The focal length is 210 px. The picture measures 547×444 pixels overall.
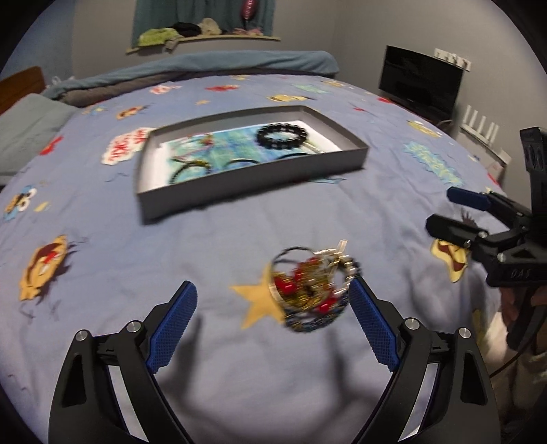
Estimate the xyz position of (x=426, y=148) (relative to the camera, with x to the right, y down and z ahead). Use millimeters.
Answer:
(370, -188, 383)

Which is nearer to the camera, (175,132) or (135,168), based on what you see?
(135,168)

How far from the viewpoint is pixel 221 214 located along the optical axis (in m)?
0.20

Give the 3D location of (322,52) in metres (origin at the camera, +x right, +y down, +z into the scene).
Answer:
(0.314, -1.103, 0.976)

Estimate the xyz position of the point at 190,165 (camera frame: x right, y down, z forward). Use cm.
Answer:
(-11.3, -8.2, 26.2)

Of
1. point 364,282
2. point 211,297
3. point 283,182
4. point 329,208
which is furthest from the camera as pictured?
point 283,182

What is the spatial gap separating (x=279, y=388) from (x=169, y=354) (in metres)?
0.08

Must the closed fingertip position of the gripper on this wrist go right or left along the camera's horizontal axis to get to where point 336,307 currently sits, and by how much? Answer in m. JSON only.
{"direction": "right", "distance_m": 0.047}

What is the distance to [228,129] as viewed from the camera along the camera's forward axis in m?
0.34

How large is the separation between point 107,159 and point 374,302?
0.41 m

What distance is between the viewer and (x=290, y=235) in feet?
0.61

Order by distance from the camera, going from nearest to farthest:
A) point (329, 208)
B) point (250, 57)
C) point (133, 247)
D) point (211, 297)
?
point (211, 297)
point (133, 247)
point (329, 208)
point (250, 57)

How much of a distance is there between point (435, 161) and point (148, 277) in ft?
1.72

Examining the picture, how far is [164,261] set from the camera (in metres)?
0.16

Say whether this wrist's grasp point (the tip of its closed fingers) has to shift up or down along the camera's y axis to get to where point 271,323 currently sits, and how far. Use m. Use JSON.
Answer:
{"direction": "down", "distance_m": 0.035}

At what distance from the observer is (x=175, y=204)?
0.644 ft

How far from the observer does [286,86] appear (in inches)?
27.32

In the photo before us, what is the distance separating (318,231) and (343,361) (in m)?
0.11

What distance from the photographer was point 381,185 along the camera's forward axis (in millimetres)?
242

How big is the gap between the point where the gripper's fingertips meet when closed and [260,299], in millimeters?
26

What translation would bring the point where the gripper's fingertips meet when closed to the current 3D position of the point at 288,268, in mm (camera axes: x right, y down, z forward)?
(12, -1, 33)

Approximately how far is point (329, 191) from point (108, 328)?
253mm

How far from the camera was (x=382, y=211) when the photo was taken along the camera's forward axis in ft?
0.68

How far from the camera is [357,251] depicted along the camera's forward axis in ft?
0.57

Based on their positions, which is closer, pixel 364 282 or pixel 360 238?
pixel 364 282

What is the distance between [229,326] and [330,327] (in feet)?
0.24

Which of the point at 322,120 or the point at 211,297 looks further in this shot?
the point at 322,120
